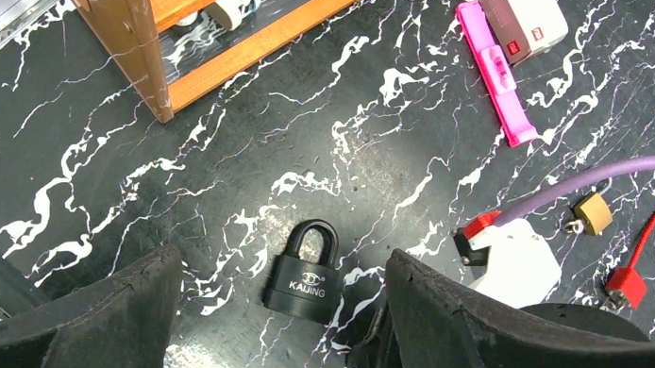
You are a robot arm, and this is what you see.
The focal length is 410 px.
Seen from the wrist camera, if the brass padlock near [591, 209] were carried over to a box held by the gripper, which way would the brass padlock near [591, 209] move, left or right?
left
Someone directly behind the camera, looking where it looks, wants to face the brass padlock near [591, 209]. Should they turn right or left?
right
